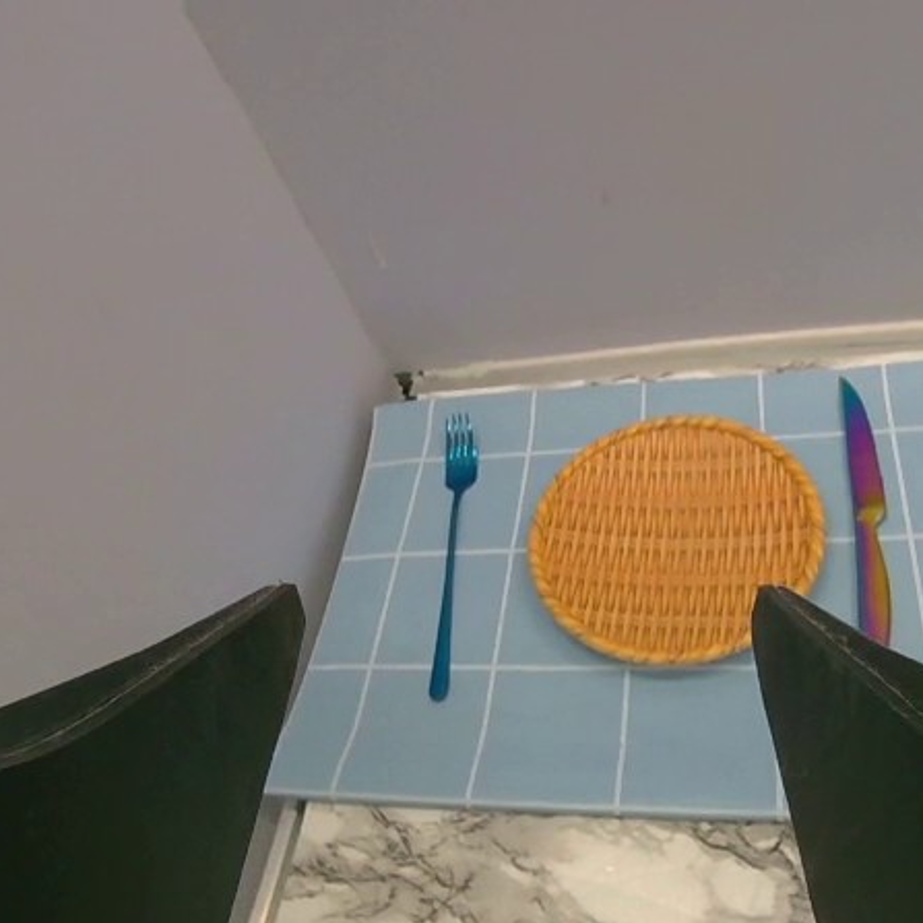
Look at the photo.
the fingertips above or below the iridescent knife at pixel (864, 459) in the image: below
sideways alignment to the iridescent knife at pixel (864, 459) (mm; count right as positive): 200
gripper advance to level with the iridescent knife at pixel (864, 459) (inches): 10.6
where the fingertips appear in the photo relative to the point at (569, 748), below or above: above
